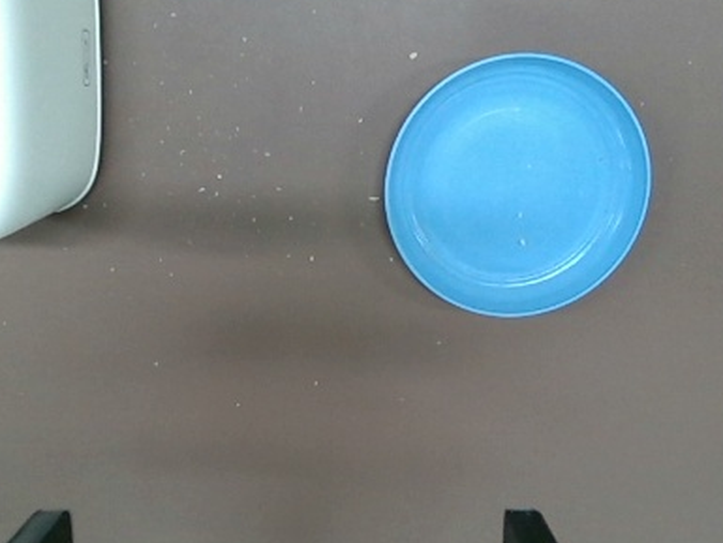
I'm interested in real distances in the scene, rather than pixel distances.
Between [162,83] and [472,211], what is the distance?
25.3 centimetres

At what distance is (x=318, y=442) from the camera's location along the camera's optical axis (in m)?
0.623

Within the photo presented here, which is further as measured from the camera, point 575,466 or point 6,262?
point 575,466

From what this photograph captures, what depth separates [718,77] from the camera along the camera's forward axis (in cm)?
54.9

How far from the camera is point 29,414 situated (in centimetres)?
60.7

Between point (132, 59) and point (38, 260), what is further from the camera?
point (38, 260)

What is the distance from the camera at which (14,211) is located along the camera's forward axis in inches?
16.24

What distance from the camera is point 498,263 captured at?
0.573 m

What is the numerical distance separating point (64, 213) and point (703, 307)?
1.696 feet

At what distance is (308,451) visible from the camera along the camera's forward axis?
2.054 feet

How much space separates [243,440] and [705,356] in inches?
15.47

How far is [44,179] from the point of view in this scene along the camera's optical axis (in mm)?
439

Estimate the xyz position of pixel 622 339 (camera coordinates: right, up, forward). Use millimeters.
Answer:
(214, -55, 606)

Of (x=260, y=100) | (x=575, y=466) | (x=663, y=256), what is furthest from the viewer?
(x=575, y=466)

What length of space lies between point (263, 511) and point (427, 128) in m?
0.359

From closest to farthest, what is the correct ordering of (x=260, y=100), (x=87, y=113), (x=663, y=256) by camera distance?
(x=87, y=113) → (x=260, y=100) → (x=663, y=256)

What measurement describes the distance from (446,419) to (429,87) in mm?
275

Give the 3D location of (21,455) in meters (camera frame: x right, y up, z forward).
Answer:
(-0.293, -0.158, 0.618)

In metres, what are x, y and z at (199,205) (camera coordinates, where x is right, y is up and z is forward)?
(-0.126, 0.051, 0.561)

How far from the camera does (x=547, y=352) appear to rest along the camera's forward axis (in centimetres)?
60.7

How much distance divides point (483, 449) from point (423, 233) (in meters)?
0.203

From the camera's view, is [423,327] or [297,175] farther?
[423,327]

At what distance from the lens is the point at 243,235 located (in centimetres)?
56.9
